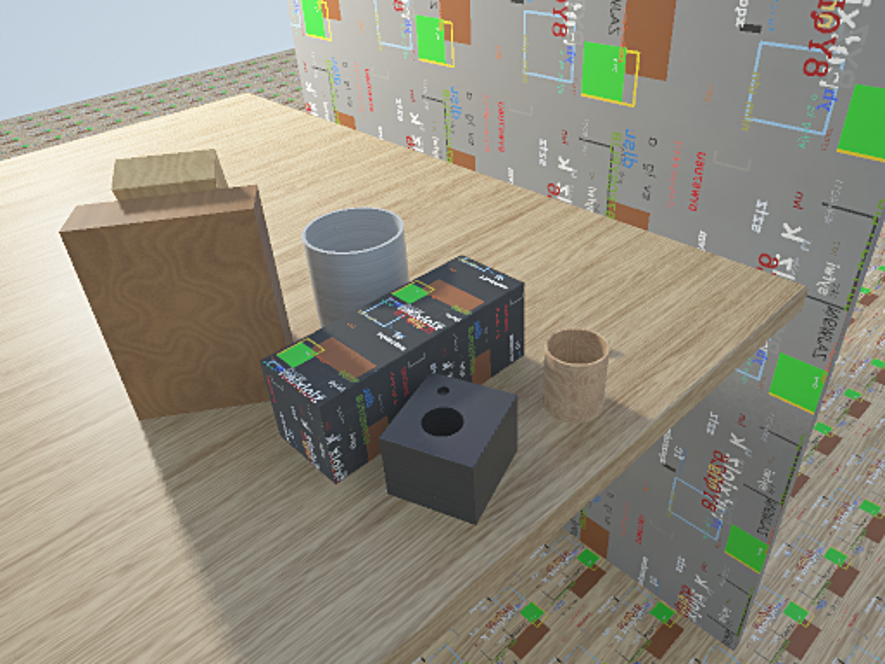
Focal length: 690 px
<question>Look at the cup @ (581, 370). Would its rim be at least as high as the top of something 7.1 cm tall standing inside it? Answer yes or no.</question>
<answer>no</answer>
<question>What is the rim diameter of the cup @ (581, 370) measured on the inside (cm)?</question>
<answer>4.5</answer>
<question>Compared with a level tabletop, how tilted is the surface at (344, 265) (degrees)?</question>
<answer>90</answer>
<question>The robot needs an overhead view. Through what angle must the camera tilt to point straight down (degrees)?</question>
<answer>55</answer>
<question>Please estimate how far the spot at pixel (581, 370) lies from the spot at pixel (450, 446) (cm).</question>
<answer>12.5</answer>
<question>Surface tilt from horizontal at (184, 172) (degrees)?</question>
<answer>22</answer>
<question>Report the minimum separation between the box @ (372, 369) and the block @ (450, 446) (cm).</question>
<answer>0.8</answer>
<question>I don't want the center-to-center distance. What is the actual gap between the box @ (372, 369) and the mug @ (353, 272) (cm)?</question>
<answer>2.7</answer>
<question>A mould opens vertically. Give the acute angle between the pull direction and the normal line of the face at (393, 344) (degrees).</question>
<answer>0</answer>
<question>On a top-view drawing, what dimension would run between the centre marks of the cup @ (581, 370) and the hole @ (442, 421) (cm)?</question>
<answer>12.9</answer>
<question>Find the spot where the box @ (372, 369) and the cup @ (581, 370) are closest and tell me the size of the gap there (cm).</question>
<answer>4.6</answer>
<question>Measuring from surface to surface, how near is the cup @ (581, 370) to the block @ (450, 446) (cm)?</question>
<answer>4.7</answer>
